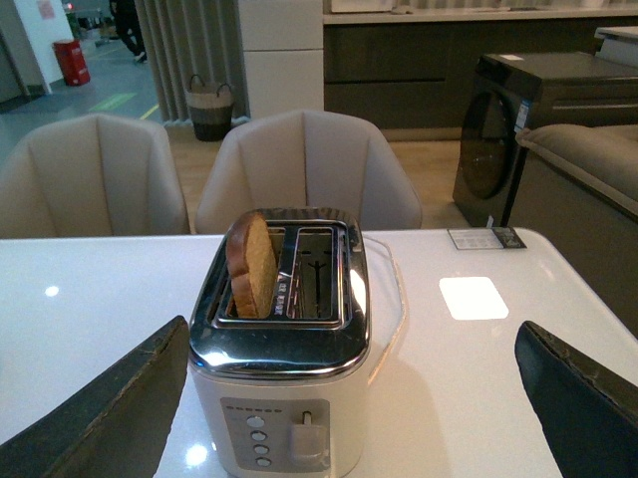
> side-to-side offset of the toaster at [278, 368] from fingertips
left 4 cm
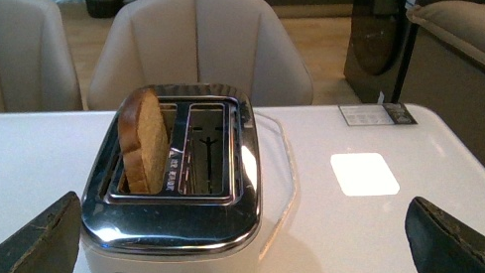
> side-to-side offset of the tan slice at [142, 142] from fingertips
left 7 cm
